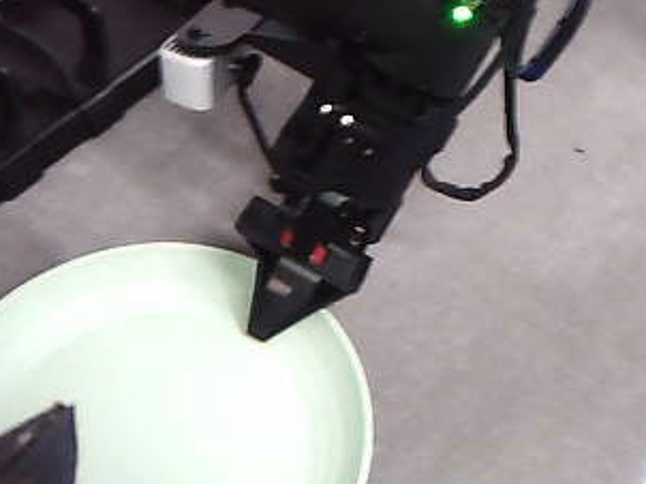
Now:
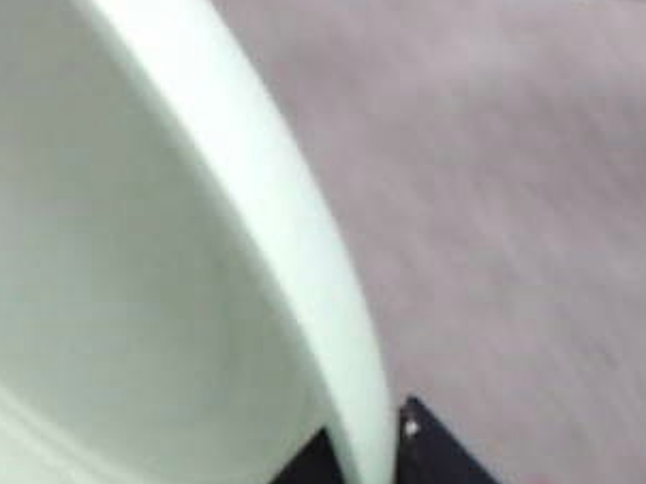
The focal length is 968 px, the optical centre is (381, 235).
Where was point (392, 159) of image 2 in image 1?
out of view
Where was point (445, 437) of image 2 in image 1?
on the gripper
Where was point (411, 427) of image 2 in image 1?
on the gripper
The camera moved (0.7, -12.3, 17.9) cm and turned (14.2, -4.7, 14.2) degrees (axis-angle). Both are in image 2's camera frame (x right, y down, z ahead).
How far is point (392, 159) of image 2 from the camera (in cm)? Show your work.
Match in image 1: out of view, so can't triangulate
Depth ≈ 69.4 cm
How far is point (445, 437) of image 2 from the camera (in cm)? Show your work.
Match in image 1: it moves with the camera, so can't triangulate
Depth ≈ 11.7 cm
